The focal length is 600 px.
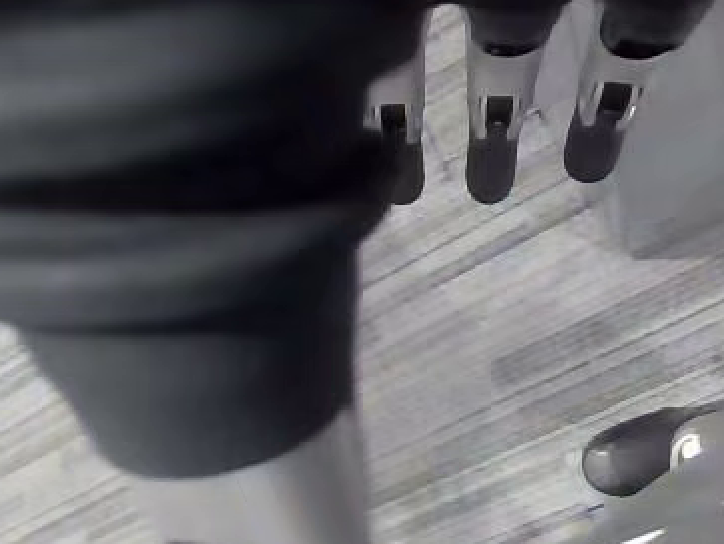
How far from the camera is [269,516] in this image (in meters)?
0.065

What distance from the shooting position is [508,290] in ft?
2.085

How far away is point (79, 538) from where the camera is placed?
79.5cm

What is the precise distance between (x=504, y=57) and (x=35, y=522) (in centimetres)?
93.4

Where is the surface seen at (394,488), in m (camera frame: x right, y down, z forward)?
(0.035, 0.237, 0.642)

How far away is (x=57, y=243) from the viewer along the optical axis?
53 mm

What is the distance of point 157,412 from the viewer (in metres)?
0.060

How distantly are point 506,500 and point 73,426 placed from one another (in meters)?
0.587

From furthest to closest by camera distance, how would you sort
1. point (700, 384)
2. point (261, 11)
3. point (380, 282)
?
1. point (380, 282)
2. point (700, 384)
3. point (261, 11)

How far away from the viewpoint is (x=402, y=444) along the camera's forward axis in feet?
2.125

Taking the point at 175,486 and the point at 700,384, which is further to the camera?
the point at 700,384

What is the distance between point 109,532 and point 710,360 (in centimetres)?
74.0

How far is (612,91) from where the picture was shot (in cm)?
13.0

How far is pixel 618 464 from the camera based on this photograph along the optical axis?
53.5cm

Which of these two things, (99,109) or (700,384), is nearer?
(99,109)

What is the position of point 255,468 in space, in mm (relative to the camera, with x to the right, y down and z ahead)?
(-11, 21, 63)

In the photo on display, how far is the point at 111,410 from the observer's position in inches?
2.39

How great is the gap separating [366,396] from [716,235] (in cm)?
39.5

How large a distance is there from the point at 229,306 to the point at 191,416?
0.52 inches

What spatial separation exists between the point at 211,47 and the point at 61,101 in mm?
12

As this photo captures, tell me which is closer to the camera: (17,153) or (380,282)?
(17,153)

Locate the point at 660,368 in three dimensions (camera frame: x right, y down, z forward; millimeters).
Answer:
(289, 93, 561)

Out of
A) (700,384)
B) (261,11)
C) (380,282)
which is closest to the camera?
(261,11)
